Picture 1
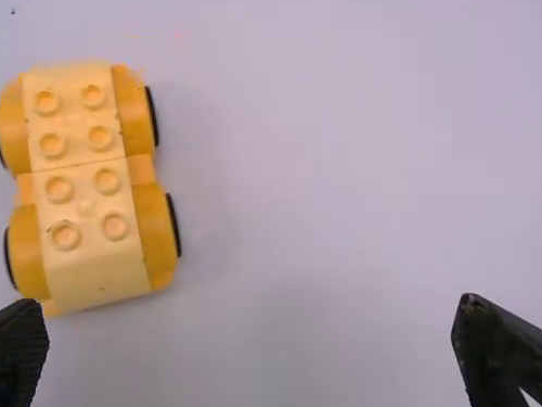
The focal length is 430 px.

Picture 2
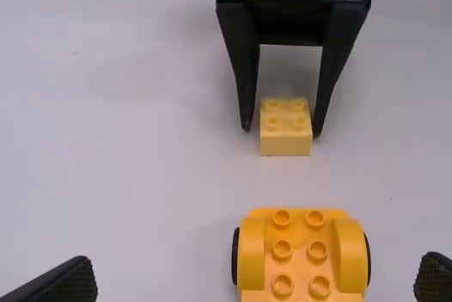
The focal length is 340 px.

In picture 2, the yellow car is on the right.
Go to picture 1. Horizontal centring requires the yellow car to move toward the right.
